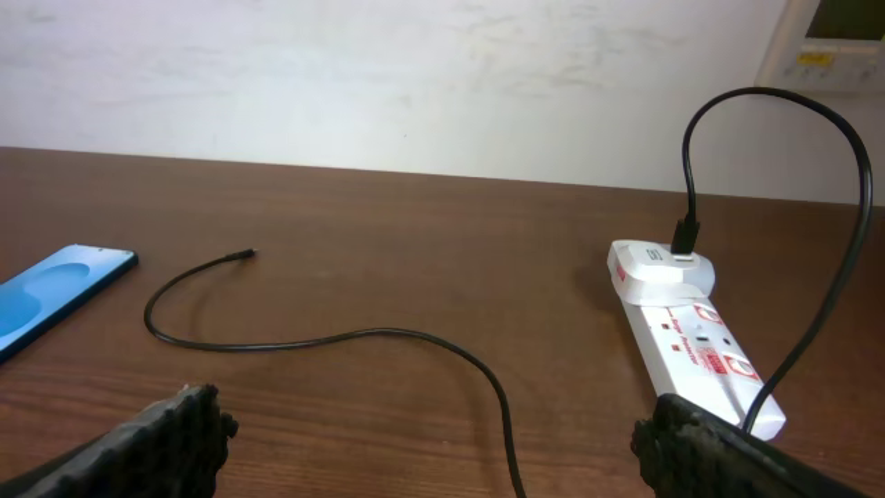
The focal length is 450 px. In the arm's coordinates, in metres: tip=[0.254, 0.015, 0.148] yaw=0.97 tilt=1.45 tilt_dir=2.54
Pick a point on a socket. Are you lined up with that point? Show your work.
Socket: at (692, 339)
Going straight down, the gripper lands: below the picture
Gap right in the picture ~ 0.183 m
Gap up in the picture ~ 0.175 m
Picture right, in the arm's axes = (cos(yaw), sin(yaw)) = (cos(0.97), sin(0.97)) = (0.565, 0.825)
Picture up, in the arm's axes = (-sin(yaw), cos(yaw)) = (-0.825, 0.565)
Move = gap right * picture right + gap up * picture up = 0.183 * (0.565, 0.825) + 0.175 * (-0.825, 0.565) = (-0.041, 0.250) m
New position = tip + move = (0.254, 0.015) + (-0.041, 0.250) = (0.213, 0.265) m
Length of the move = sqrt((-0.041)**2 + 0.250**2) = 0.253 m
Lined up (within 0.02 m)? 0.253 >= 0.02, so no
